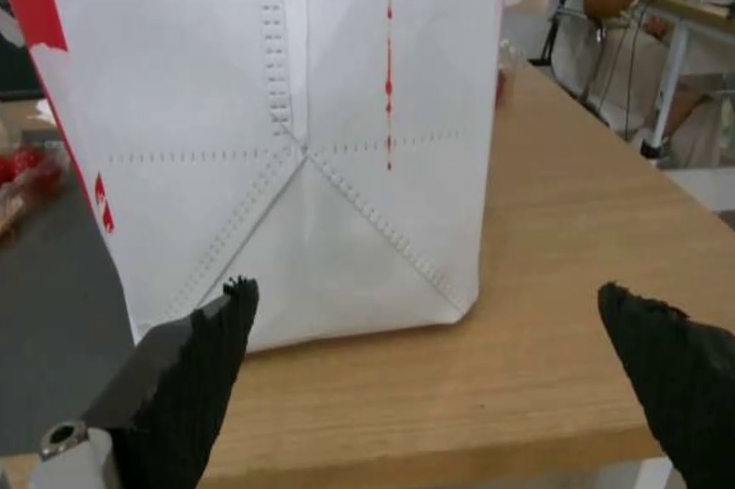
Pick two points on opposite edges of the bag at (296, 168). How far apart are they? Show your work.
Actual size ~ 21.0 cm
Edge pixels: (77, 168), (486, 168)
Apparent size = 486 - 77 = 409 px
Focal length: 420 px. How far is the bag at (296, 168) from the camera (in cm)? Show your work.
Distance = focal length * actual size / apparent size = 420 * 21.0 / 409 = 21.6 cm
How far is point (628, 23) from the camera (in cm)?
158.6
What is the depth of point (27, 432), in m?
0.217
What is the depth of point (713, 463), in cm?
8.4
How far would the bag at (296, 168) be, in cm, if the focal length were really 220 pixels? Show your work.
Distance = focal length * actual size / apparent size = 220 * 21.0 / 409 = 11.3 cm
